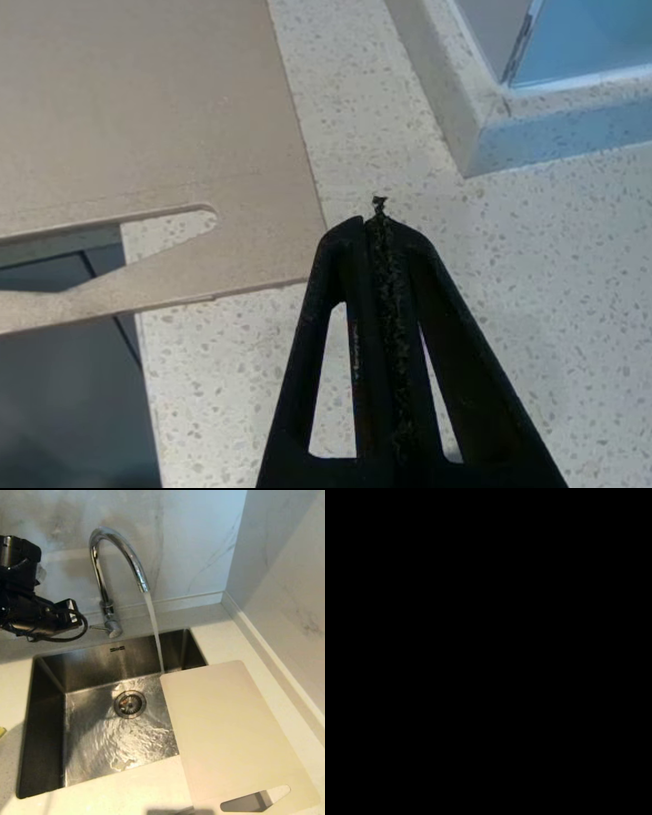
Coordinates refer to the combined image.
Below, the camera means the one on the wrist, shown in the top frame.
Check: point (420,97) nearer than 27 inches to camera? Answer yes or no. Yes
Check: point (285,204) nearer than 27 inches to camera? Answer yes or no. Yes
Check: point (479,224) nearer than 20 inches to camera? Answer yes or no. Yes
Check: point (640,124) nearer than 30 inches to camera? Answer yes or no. Yes
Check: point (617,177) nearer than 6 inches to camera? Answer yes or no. No
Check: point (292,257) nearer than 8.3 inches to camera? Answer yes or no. No
